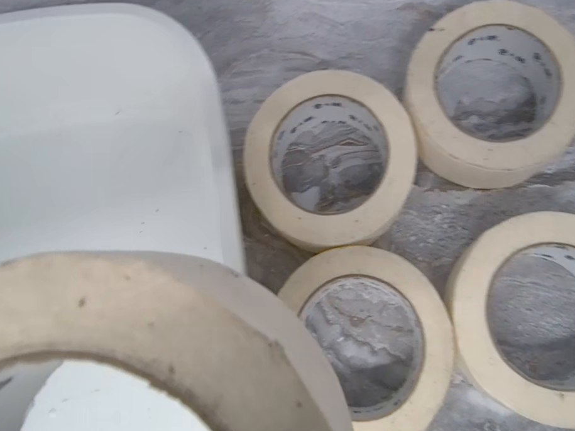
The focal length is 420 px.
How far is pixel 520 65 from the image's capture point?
1.015 feet

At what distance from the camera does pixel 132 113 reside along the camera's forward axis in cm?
35.5

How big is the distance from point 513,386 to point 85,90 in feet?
1.20

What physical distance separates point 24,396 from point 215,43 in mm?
317

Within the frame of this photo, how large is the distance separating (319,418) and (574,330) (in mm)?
272

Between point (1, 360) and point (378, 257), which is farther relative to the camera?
point (378, 257)

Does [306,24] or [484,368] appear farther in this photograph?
[306,24]

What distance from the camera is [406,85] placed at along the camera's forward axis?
0.29m

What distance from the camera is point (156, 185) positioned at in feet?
1.10

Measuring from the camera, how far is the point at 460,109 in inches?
12.46

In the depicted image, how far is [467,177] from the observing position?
11.20 inches

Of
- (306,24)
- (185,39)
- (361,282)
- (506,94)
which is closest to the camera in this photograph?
(185,39)

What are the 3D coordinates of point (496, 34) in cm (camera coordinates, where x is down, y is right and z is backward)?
(-12.0, 15.0, -29.7)

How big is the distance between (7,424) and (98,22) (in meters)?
0.24

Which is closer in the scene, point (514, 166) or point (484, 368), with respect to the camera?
point (484, 368)

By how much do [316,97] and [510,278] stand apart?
0.18 meters

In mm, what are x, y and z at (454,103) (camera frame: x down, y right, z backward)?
(-79, 129, -318)

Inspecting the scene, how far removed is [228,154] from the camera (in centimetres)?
23.6

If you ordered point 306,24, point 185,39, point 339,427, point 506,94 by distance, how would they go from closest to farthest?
point 339,427
point 185,39
point 506,94
point 306,24

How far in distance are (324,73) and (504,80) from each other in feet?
0.46

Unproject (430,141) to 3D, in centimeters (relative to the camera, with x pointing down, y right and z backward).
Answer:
(-4.6, 9.7, -27.9)

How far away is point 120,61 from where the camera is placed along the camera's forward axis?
310mm

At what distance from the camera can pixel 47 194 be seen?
35.0cm
